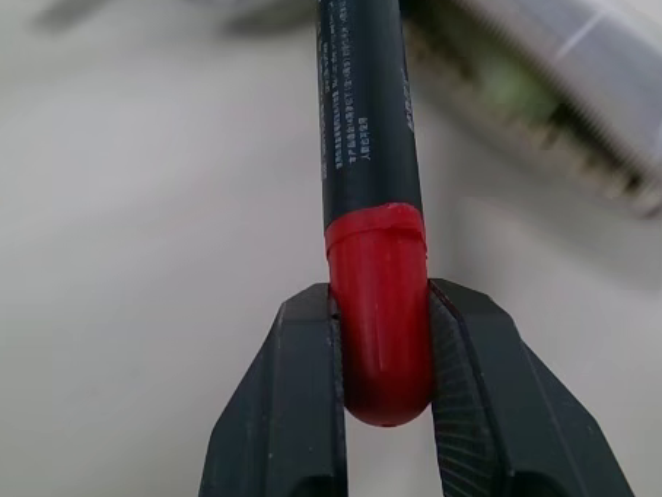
distance from camera to the spot at [404, 162] (m): 0.099
distance to the spot at [442, 286] minus distance to the spot at [467, 417] (m): 0.025
the spot at [363, 32] camera depth (m): 0.109
proximity winner the spot at [330, 114] vs the spot at [296, 330]: spot at [296, 330]
viewer distance to the spot at [509, 430] (m): 0.061
the spot at [467, 417] distance from the spot at [404, 162] (m): 0.047
Euclidean the spot at [442, 286]–the spot at [296, 330] (m): 0.028
